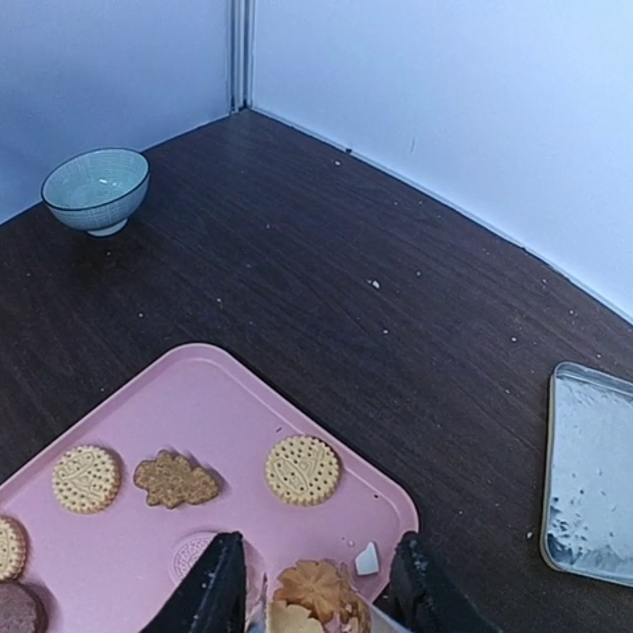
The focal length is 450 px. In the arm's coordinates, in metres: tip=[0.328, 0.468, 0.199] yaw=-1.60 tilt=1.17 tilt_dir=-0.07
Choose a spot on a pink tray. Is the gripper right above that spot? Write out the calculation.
Pink tray: pixel (102, 574)
Where the gripper would land: (292, 613)
Gap right in the image: about -0.117 m
Gap up in the image: about 0.012 m
Image right, in the arm's axes = (cos(yaw), sin(yaw)) = (cos(-1.60), sin(-1.60)) = (-0.029, -1.000)
Image up, in the arm's axes = (-sin(yaw), cos(yaw)) = (1.000, -0.029)
Move = gap right * image right + gap up * image up = -0.117 * (-0.029, -1.000) + 0.012 * (1.000, -0.029) = (0.015, 0.117) m
Goal = tip + move = (0.328, 0.468) + (0.015, 0.117) = (0.343, 0.585) m
Distance to move = sqrt(0.015^2 + 0.117^2) = 0.118 m
Lined up (within 0.02 m)? 0.118 >= 0.02, so no
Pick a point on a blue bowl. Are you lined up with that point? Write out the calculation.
Blue bowl: pixel (94, 191)
Where the gripper would land: (292, 613)
Gap right in the image: about -0.221 m
Gap up in the image: about 0.362 m
Image right, in the arm's axes = (cos(yaw), sin(yaw)) = (cos(-1.60), sin(-1.60)) = (-0.029, -1.000)
Image up, in the arm's axes = (-sin(yaw), cos(yaw)) = (1.000, -0.029)
Move = gap right * image right + gap up * image up = -0.221 * (-0.029, -1.000) + 0.362 * (1.000, -0.029) = (0.368, 0.211) m
Goal = tip + move = (0.328, 0.468) + (0.368, 0.211) = (0.696, 0.679) m
Distance to move = sqrt(0.368^2 + 0.211^2) = 0.424 m
Lined up (within 0.02 m)? 0.424 >= 0.02, so no
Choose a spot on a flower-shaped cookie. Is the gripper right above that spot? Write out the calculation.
Flower-shaped cookie: pixel (169, 480)
Where the gripper would land: (292, 613)
Gap right in the image: about -0.079 m
Gap up in the image: about 0.078 m
Image right, in the arm's axes = (cos(yaw), sin(yaw)) = (cos(-1.60), sin(-1.60)) = (-0.029, -1.000)
Image up, in the arm's axes = (-sin(yaw), cos(yaw)) = (1.000, -0.029)
Move = gap right * image right + gap up * image up = -0.079 * (-0.029, -1.000) + 0.078 * (1.000, -0.029) = (0.080, 0.077) m
Goal = tip + move = (0.328, 0.468) + (0.080, 0.077) = (0.408, 0.545) m
Distance to move = sqrt(0.080^2 + 0.077^2) = 0.111 m
Lined up (within 0.02 m)? 0.111 >= 0.02, so no
